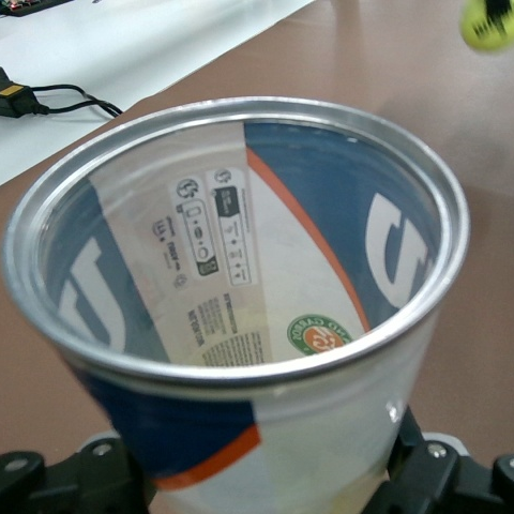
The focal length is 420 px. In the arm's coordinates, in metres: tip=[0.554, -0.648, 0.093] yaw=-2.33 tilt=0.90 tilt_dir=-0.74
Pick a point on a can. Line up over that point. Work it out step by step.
Can: pixel (236, 265)
Spot straight below the gripper: (294, 492)
Error right in the image ~ -0.015 m
Error up in the image ~ 0.037 m
Image right, in the arm's axes = (cos(yaw), sin(yaw)) = (cos(-2.33), sin(-2.33)) = (-0.688, -0.725)
Image up, in the arm's axes = (-sin(yaw), cos(yaw)) = (0.725, -0.688)
Move = error right * image right + error up * image up = -0.015 * (-0.688, -0.725) + 0.037 * (0.725, -0.688) = (0.037, -0.015) m
Goal = tip + move = (0.554, -0.648) + (0.037, -0.015) = (0.591, -0.663) m
Distance to move = sqrt(0.037**2 + (-0.015)**2) = 0.040 m
Already lined up (within 0.02 m)? 0.040 >= 0.02, so no
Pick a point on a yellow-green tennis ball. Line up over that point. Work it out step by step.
Yellow-green tennis ball: pixel (498, 32)
Spot straight below the gripper: (294, 492)
Error right in the image ~ 0.188 m
Error up in the image ~ 0.332 m
Image right, in the arm's axes = (cos(yaw), sin(yaw)) = (cos(-2.33), sin(-2.33)) = (-0.688, -0.725)
Image up, in the arm's axes = (-sin(yaw), cos(yaw)) = (0.725, -0.688)
Move = error right * image right + error up * image up = 0.188 * (-0.688, -0.725) + 0.332 * (0.725, -0.688) = (0.111, -0.365) m
Goal = tip + move = (0.554, -0.648) + (0.111, -0.365) = (0.665, -1.013) m
Distance to move = sqrt(0.111**2 + (-0.365)**2) = 0.382 m
Already lined up (within 0.02 m)? 0.382 >= 0.02, so no
